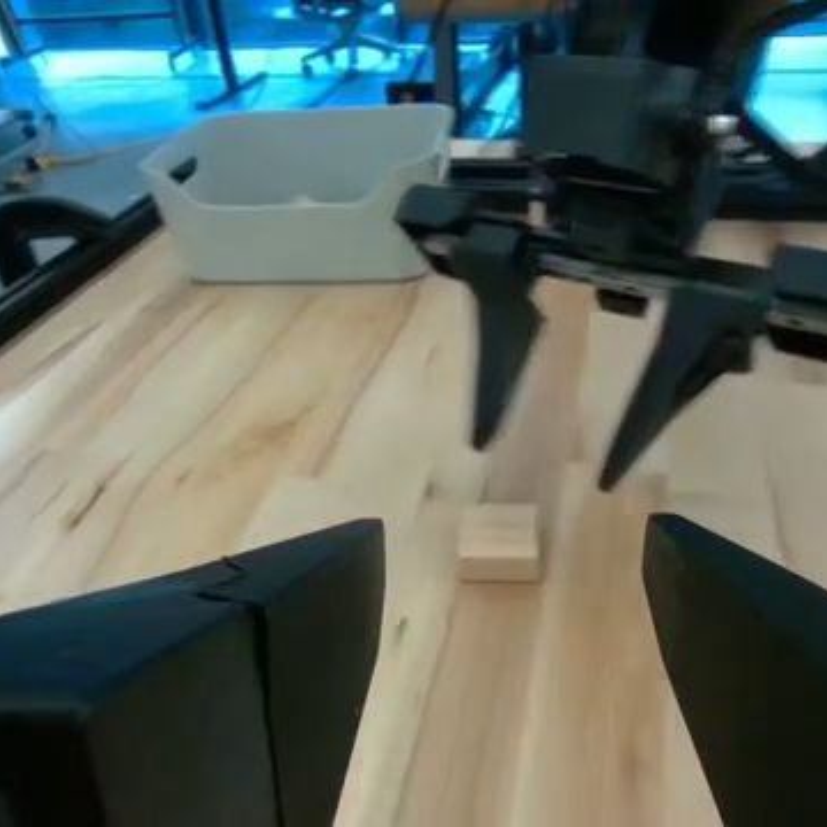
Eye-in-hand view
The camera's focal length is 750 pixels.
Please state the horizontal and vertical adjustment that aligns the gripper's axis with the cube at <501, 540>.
The gripper should go 1.2 cm to the right and 8.6 cm down.

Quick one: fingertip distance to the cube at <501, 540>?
Distance is 18.2 cm.

